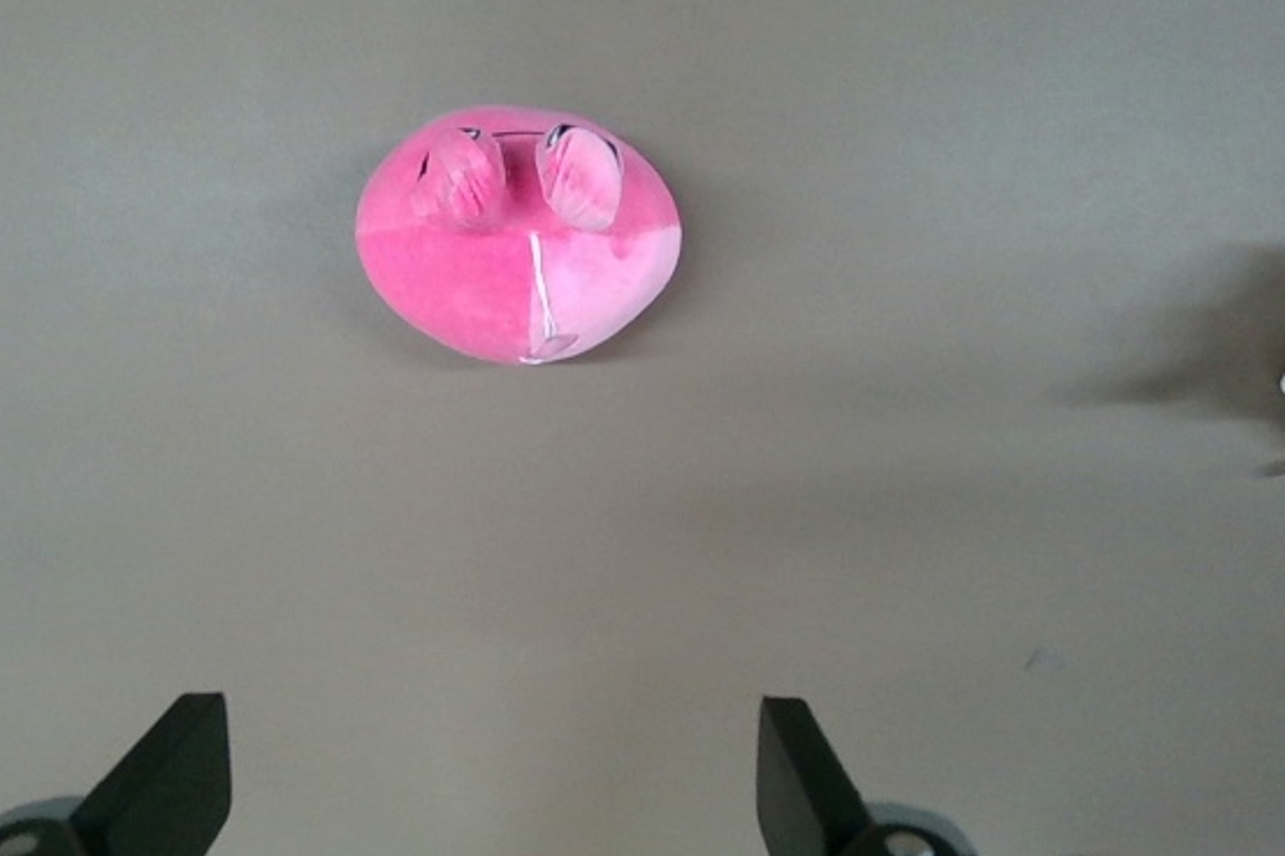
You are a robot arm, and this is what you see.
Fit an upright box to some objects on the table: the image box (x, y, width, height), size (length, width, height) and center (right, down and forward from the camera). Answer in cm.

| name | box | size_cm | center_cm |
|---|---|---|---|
| pink plush toy | [357, 107, 325, 257] | [17.6, 13.4, 16.7] | [-7.3, -10.8, 51.8] |

